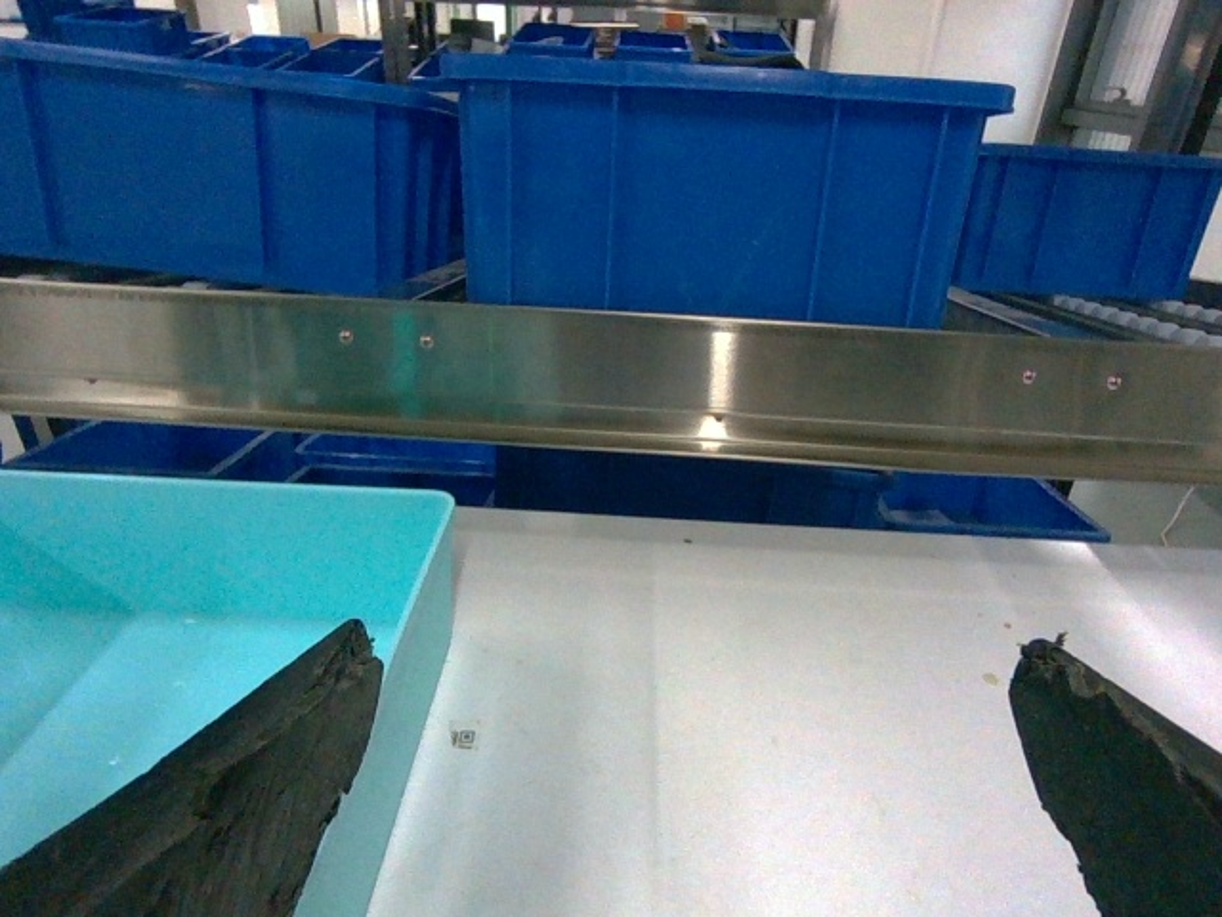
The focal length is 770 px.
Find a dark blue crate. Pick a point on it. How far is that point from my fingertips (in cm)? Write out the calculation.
Where the fingertips would meet: at (693, 647), depth ≈ 10.1 cm
Dark blue crate: at (1062, 220), depth ≈ 92.1 cm
Ahead = object depth - fingertip depth = 92.1 - 10.1 = 82.0 cm
Right of the fingertips ≈ 52.0 cm
Down from the fingertips ≈ -33.1 cm
Distance = sqrt(ahead^2 + right^2 + down^2) = sqrt(82.0^2 + 52.0^2 + (-33.1)^2) = 102.6 cm
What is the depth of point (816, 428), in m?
0.543
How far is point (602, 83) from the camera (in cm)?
46.5
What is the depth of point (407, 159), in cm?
62.3
